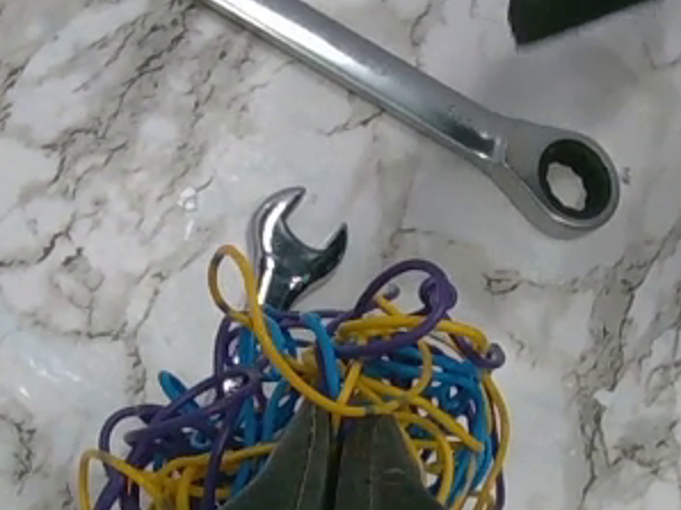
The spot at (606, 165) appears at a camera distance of 30.6 cm.
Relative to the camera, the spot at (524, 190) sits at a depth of 29.5 cm.
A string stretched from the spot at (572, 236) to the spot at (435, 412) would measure 15.0 cm.
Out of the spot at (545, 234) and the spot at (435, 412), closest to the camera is the spot at (435, 412).
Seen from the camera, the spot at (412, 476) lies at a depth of 10.9 cm.
